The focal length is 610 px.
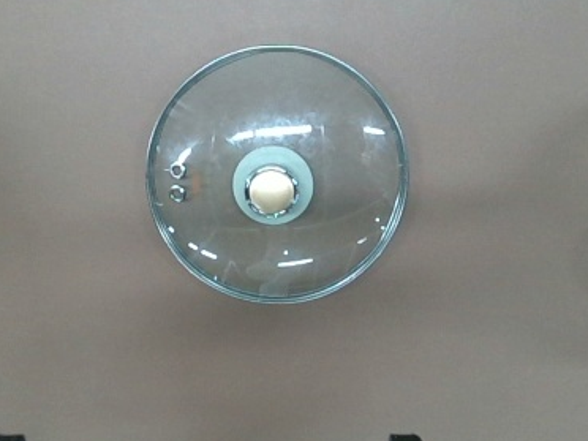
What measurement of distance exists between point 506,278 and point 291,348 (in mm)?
214

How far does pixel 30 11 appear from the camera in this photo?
52.6 cm

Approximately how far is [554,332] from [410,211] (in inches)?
7.28

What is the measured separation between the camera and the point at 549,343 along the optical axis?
1.985ft

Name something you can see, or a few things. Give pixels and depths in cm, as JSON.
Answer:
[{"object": "lid", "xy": [277, 171], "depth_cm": 52.6}]

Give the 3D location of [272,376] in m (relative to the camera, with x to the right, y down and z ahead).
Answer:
(-0.022, 0.156, 0.612)

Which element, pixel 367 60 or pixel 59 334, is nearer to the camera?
pixel 367 60

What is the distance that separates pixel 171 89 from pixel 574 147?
1.192 feet

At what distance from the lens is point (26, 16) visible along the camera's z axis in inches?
20.76

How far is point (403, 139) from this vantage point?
55.3 centimetres

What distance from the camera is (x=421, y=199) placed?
0.571 metres

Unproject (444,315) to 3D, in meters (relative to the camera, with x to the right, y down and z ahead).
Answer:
(0.143, 0.090, 0.598)

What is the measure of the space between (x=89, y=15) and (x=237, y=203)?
213 mm

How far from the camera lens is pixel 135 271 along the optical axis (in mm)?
585

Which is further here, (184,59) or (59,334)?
(59,334)

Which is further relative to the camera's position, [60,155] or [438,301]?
[438,301]

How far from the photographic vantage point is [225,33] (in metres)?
0.534

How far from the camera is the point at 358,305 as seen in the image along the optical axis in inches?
23.43
